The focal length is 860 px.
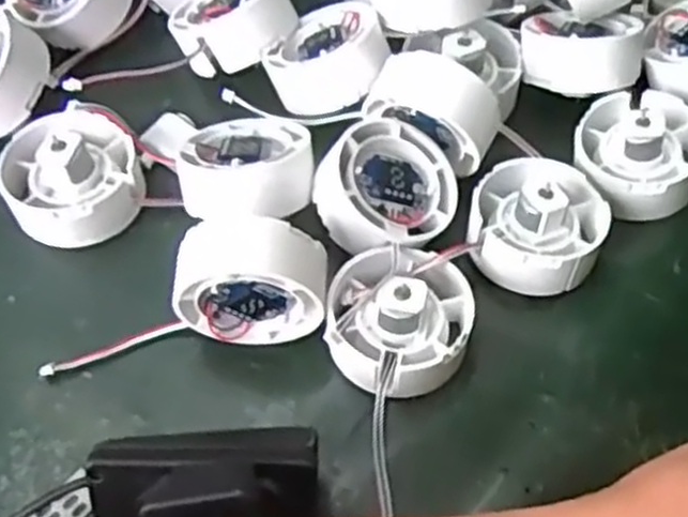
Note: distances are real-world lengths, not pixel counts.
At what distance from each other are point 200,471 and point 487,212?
0.157 metres

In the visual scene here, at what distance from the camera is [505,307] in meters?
0.344

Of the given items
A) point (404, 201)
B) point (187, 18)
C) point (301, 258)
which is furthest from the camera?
point (187, 18)

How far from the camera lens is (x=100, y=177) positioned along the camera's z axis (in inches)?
14.39

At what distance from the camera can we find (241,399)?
327mm

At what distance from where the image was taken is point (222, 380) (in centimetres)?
32.9

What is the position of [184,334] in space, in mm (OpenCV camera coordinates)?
(-61, 30, 336)

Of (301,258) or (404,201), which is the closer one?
(301,258)

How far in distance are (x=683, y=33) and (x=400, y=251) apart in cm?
17.4

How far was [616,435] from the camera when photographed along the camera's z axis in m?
0.301

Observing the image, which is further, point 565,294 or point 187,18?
point 187,18

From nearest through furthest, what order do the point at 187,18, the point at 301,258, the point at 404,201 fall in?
the point at 301,258, the point at 404,201, the point at 187,18

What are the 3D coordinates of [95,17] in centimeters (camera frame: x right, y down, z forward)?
(-11.4, -11.0, 40.7)

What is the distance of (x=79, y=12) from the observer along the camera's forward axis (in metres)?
0.402

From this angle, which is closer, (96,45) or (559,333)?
(559,333)

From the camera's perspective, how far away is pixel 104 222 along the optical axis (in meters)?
0.353

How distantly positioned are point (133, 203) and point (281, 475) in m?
0.150

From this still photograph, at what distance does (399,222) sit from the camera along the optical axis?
0.335 metres

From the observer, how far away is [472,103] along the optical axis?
33.9cm

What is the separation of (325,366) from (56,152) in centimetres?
13.7

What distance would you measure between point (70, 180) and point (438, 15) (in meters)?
0.169

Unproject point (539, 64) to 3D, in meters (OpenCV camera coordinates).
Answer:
(0.088, -0.087, 0.383)

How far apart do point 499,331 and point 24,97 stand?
224mm
